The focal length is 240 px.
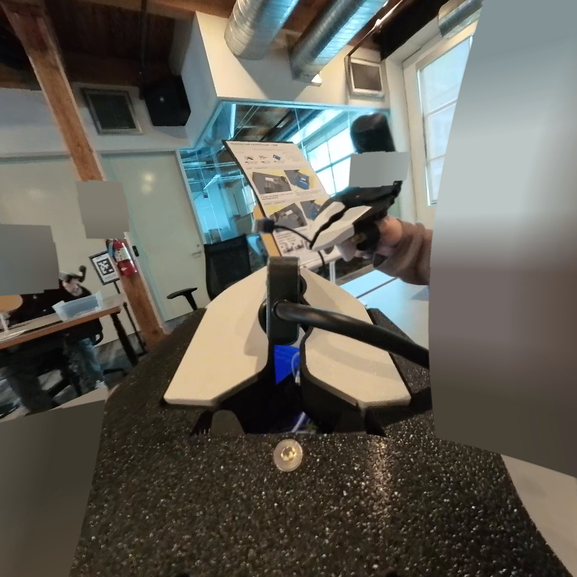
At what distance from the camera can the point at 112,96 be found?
306.3cm

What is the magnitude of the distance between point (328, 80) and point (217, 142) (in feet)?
6.090

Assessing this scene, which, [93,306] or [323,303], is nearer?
[323,303]

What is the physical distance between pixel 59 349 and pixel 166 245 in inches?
85.42

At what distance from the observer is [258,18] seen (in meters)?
2.218

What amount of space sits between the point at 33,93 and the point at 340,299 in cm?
447.5

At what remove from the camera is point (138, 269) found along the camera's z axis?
7.637 ft

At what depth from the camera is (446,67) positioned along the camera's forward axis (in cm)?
350.1

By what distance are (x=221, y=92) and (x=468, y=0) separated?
109.29 inches

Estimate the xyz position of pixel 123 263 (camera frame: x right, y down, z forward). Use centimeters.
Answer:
(-147.1, -22.4, 216.4)

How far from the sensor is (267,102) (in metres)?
2.866

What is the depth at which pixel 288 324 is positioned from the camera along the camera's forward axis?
0.273 ft

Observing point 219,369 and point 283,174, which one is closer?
point 219,369

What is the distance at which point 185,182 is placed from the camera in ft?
12.008

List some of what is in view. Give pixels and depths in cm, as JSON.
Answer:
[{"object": "desk", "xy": [61, 325], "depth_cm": 135.9}, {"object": "stand", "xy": [274, 181], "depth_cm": 73.9}, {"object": "black USB hub", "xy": [281, 312], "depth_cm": 7.9}, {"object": "black office chair", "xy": [227, 265], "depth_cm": 190.7}]

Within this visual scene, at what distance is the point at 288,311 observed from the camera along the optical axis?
0.077 m

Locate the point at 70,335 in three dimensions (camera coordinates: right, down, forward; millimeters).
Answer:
(-1276, 274, 1418)

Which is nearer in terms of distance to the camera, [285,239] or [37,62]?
[285,239]
